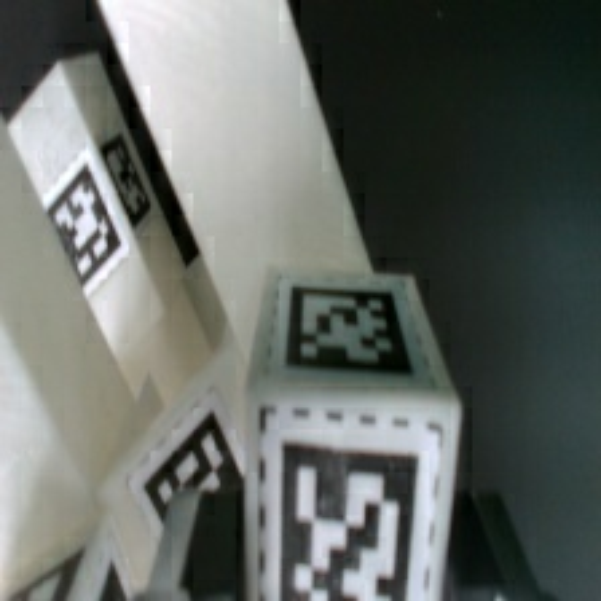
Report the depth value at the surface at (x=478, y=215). 19.6 cm.
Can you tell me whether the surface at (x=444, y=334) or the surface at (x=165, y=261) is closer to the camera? The surface at (x=165, y=261).
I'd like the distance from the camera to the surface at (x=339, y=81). 18.2 cm.
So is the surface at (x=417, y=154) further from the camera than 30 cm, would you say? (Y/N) N.
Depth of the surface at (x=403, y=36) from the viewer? 18.0 cm.
